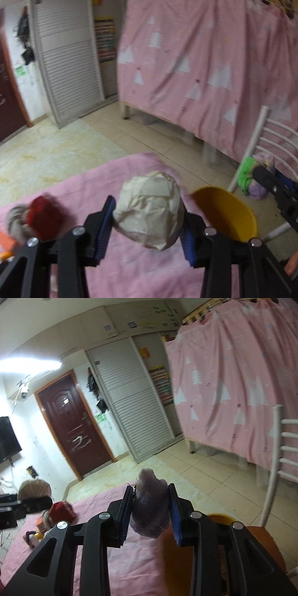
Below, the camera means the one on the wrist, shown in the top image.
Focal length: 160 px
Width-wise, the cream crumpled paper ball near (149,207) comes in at 4.1 cm.
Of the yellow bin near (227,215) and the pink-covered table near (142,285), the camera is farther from the yellow bin.
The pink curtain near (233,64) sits 83.0 cm from the camera.
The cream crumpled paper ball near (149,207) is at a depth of 8.3 cm.
